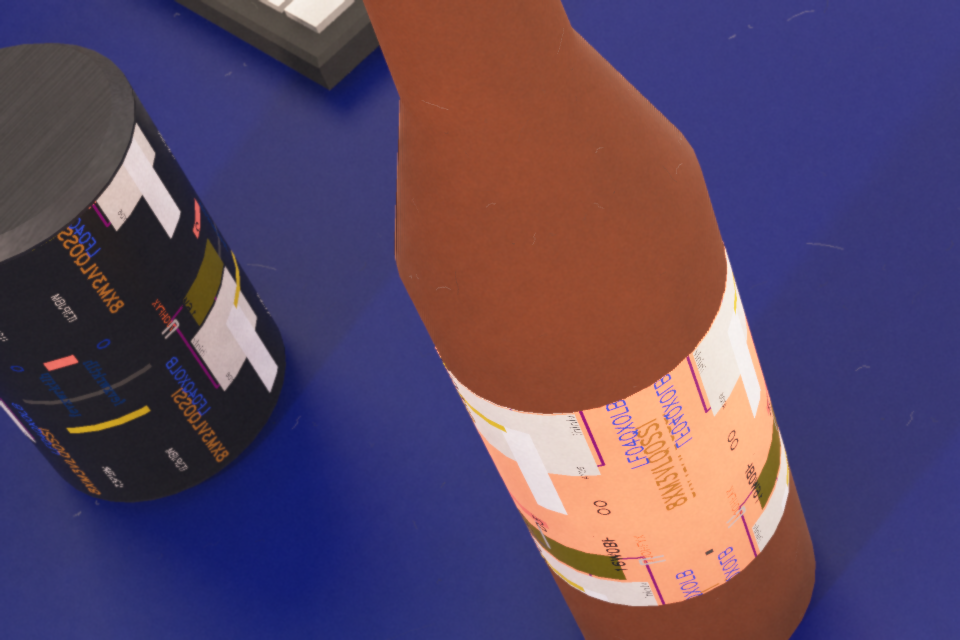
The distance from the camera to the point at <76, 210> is 44.7 centimeters.
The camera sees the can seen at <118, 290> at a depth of 46.6 centimeters.
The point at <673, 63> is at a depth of 57.2 centimeters.
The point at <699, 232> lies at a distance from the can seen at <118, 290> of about 17.2 centimeters.
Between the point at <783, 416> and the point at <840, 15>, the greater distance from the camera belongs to the point at <840, 15>.
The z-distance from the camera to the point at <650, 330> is 34.9 centimeters.
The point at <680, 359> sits 36.0 centimeters from the camera.
